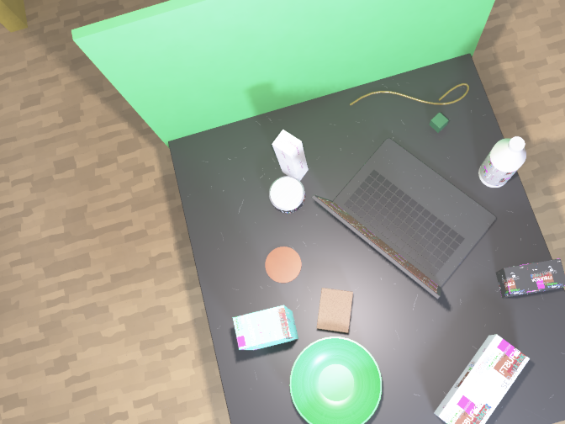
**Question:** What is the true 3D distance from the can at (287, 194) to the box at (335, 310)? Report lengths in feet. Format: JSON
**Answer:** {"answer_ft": 1.0}

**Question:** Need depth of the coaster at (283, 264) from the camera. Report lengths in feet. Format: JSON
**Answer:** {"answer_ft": 4.3}

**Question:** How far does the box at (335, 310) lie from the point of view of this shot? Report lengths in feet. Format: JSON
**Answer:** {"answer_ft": 4.0}

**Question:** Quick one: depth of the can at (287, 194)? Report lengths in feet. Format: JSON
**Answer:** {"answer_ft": 4.3}

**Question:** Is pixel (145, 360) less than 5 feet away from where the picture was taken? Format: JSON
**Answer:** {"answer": false}

